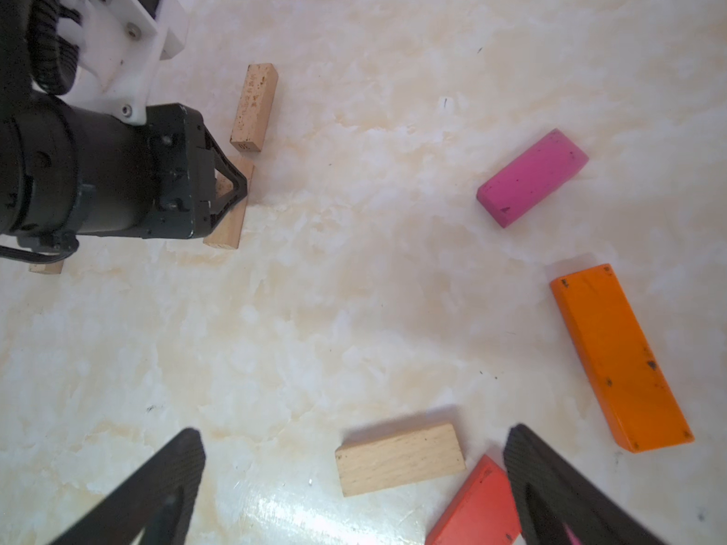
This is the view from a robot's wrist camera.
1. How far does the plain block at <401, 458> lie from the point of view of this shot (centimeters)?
around 18.7 centimeters
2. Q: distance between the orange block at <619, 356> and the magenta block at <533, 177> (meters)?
around 0.106 meters
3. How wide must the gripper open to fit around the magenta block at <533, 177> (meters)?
around 0.030 meters
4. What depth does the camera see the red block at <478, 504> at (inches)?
around 6.7 inches
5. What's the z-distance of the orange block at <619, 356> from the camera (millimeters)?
around 167 millimeters
